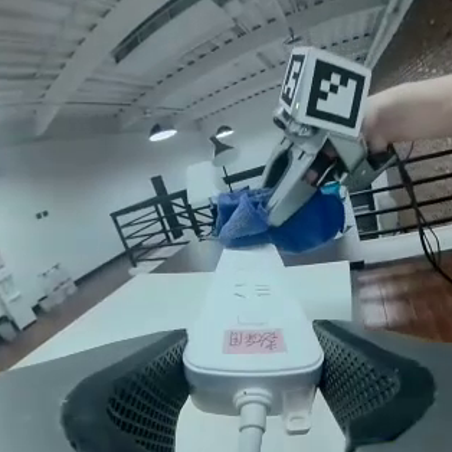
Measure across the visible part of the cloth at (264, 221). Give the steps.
Actual size ≈ 15.5 cm
Endpoints: (216, 221), (344, 221)
Size in pixels = 344 - 216 = 128 px
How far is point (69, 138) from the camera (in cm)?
341.3
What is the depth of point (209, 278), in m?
0.648
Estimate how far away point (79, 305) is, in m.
2.411
